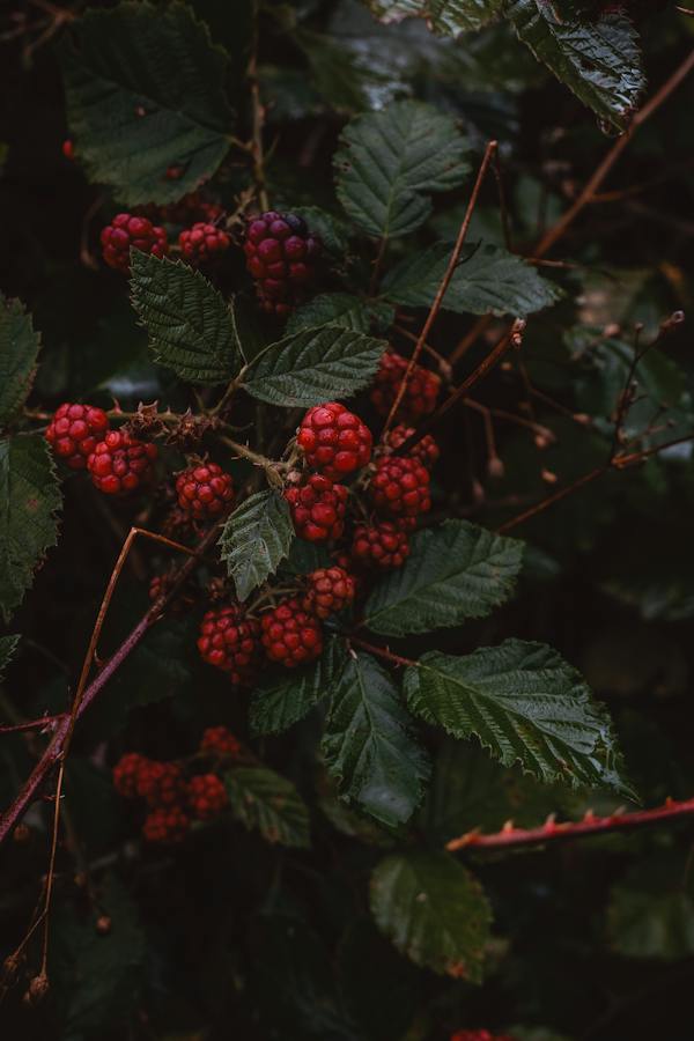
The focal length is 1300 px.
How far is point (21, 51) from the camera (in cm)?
38.5
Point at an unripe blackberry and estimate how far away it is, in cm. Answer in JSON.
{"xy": [280, 259], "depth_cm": 27.0}
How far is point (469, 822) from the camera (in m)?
0.358
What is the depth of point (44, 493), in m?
0.266
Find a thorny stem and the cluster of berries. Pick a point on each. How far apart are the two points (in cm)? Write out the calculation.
Thorny stem: at (443, 282), depth: about 28.2 cm
Cluster of berries: at (177, 788), depth: about 32.0 cm
Difference in the image plane: about 13.3 cm
Depth difference = 32.0 - 28.2 = 3.8 cm
Distance = sqrt(difference in the image plane^2 + depth difference^2) = sqrt(13.3^2 + 3.8^2) = 13.8 cm
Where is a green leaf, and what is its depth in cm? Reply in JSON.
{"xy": [519, 711], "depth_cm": 26.0}
